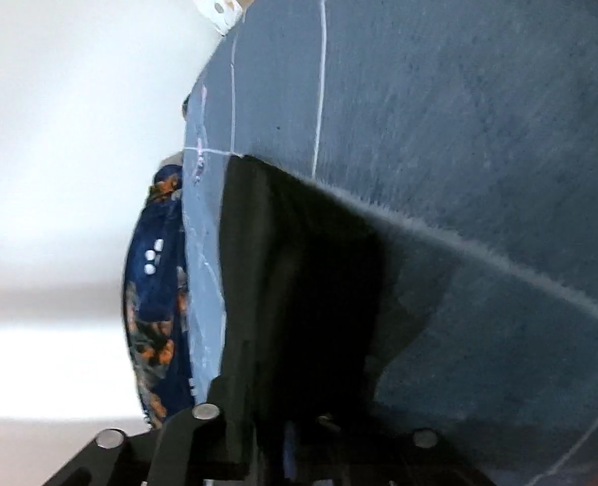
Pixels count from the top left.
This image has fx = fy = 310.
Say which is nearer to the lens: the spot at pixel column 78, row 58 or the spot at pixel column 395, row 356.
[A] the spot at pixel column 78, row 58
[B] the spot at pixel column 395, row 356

B

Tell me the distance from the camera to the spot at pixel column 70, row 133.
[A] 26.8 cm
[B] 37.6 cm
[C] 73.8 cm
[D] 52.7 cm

D

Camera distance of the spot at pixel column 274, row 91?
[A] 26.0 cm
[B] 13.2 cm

B

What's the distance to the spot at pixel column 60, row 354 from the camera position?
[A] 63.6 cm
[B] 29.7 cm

A

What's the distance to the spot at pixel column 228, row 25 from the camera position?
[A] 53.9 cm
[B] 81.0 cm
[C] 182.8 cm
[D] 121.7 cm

A

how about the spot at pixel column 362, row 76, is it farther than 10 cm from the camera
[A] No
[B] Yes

A

